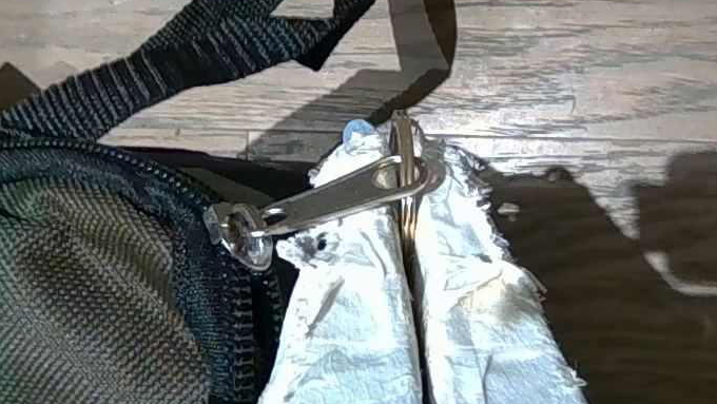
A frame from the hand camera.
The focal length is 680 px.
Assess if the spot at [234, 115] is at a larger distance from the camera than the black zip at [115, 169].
yes

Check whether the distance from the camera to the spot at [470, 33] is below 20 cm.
no

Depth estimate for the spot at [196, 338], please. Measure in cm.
About 10.0 cm.

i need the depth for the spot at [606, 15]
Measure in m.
The spot at [606, 15] sits about 0.258 m away.

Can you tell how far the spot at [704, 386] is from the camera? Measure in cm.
24.6 cm from the camera.

